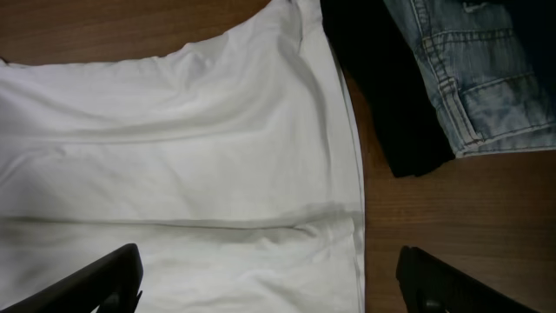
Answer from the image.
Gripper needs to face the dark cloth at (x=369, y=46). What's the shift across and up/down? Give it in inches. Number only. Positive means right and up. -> (+3.2, +2.2)
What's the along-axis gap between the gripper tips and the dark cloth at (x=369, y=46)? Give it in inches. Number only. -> 7.7
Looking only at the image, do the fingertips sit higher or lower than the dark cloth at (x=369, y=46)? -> lower
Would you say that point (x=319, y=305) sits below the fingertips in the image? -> yes
